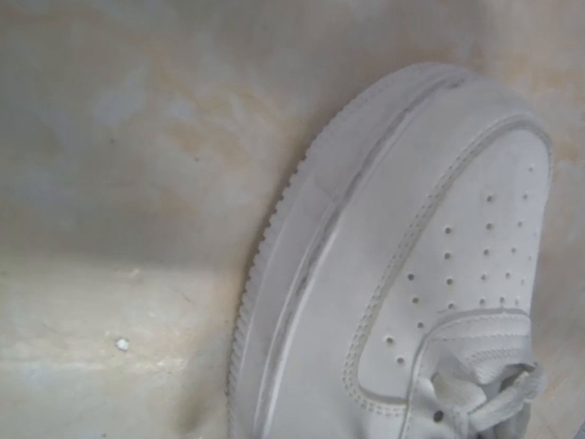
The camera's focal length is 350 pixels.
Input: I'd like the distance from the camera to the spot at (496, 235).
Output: ~0.097 metres
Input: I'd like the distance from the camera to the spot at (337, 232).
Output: ~0.100 metres
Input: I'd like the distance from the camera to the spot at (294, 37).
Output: ~0.113 metres
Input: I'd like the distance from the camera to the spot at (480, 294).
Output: ~0.098 metres
